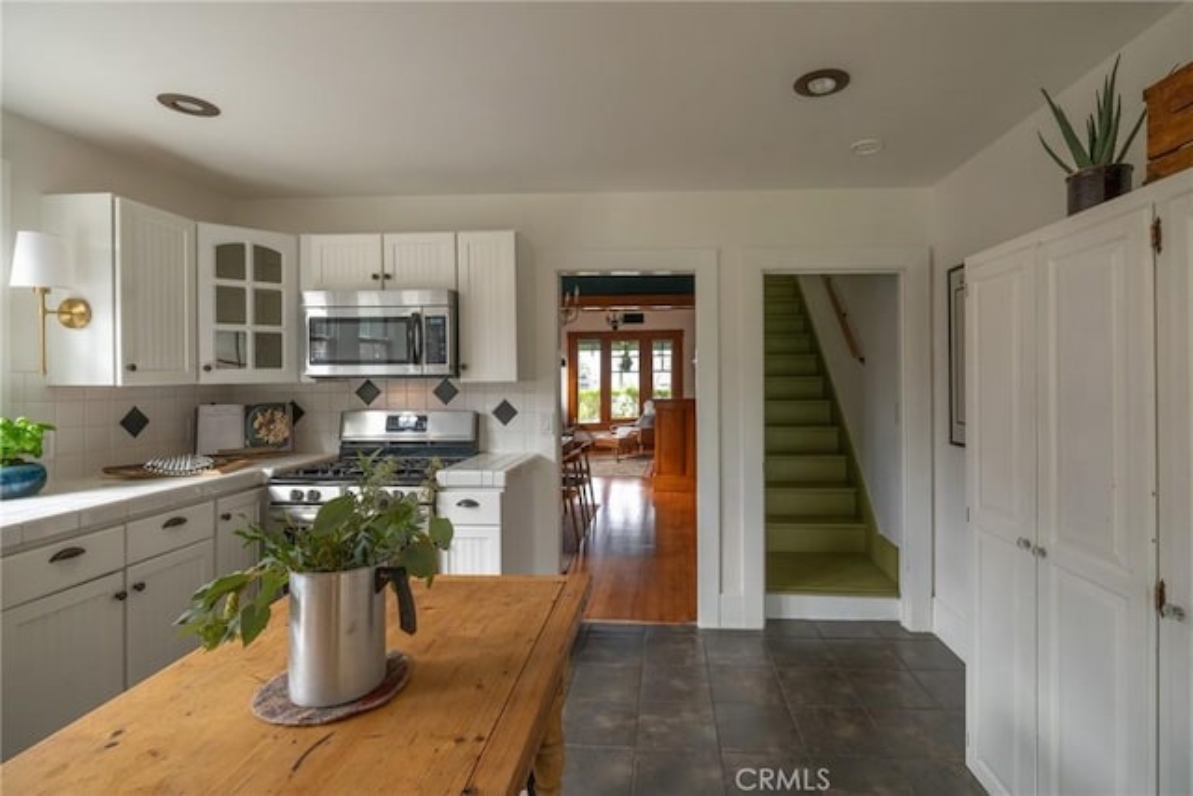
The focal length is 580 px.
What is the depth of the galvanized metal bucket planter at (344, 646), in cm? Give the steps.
Endpoints: (351, 569), (351, 702)
Actual size ≈ 19.1 cm
Size in pixels = 702 - 569 = 133 px
Depth = focal length × actual size / size in pixels = 580 × 19.1 / 133 = 83.3 cm
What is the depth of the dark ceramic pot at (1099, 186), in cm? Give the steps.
Endpoints: (1066, 196), (1133, 170)
Actual size ≈ 19.1 cm
Size in pixels = √((1133 - 1066)² + (196 - 170)²) = 72 px
Depth = focal length × actual size / size in pixels = 580 × 19.1 / 72 = 153.9 cm
